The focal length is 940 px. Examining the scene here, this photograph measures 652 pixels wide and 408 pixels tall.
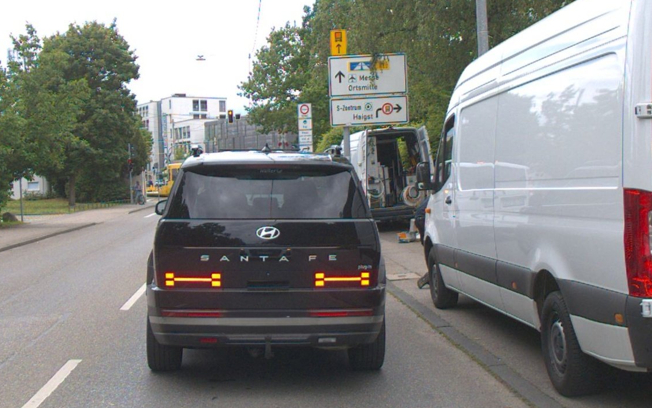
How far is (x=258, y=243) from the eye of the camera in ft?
21.4

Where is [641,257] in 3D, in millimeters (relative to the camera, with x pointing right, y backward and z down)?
(1748, -5317, 284)

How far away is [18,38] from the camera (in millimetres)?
35533

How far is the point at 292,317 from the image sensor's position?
6.73 m

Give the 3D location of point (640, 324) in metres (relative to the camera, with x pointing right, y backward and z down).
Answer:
(1.76, -5.37, 0.64)

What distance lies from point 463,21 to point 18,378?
15.1 metres

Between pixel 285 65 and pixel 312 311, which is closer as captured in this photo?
pixel 312 311

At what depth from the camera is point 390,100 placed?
24067mm

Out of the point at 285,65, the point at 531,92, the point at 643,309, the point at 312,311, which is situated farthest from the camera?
the point at 285,65

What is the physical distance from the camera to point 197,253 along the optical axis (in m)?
6.60

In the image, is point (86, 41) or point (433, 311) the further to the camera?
point (86, 41)

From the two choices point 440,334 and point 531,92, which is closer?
point 531,92

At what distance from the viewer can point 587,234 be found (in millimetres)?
6005

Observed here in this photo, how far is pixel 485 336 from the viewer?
350 inches

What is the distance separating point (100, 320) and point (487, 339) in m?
4.10

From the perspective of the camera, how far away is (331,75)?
79.3 ft

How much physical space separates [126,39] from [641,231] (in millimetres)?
60341

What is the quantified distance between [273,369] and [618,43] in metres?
3.48

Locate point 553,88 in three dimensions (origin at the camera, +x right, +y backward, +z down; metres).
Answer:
(1.63, -6.78, -0.79)

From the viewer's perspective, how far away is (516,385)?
23.2 ft

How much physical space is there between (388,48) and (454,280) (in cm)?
1644

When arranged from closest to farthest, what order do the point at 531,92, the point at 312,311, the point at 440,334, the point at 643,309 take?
the point at 643,309, the point at 312,311, the point at 531,92, the point at 440,334

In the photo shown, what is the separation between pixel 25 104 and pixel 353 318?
97.3ft
